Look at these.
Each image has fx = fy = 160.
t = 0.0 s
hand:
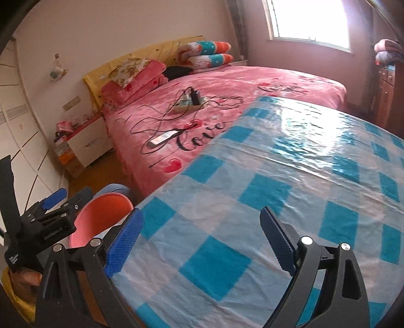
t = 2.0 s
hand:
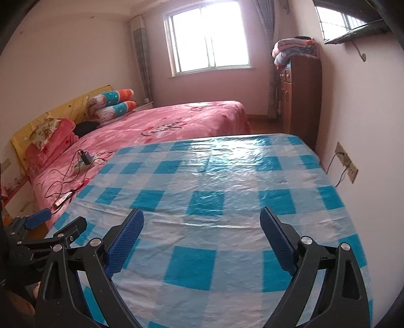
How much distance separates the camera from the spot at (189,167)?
35.1 cm, roughly.

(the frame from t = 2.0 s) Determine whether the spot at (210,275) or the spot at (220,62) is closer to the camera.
Pretty sure it's the spot at (210,275).

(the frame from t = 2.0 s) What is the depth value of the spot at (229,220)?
That's 21.5 cm.

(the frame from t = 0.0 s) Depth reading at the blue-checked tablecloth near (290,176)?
About 19.9 cm from the camera.

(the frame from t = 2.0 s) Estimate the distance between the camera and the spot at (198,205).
I'd estimate 24.9 cm.

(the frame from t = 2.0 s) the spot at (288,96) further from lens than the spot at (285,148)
Yep

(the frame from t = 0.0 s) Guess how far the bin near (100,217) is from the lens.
Around 36.2 cm.

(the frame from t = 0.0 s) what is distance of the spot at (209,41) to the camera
I'd say 157.2 cm.

